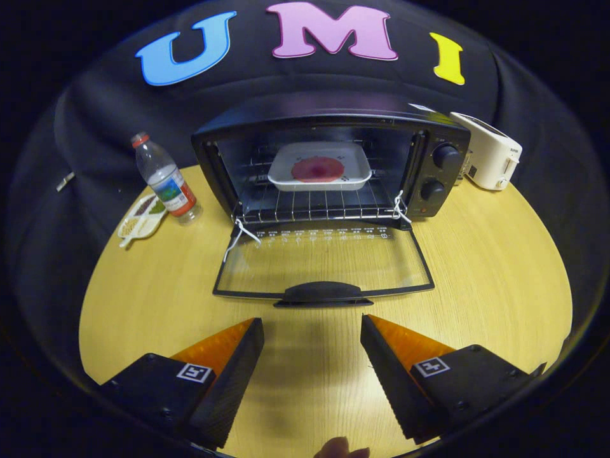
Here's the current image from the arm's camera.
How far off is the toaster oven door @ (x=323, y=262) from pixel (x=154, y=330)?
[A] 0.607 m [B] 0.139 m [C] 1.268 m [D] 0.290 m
D
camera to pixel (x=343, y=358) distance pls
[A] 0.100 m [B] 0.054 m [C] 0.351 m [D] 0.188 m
D
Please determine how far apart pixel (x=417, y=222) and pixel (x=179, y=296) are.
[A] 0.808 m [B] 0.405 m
B
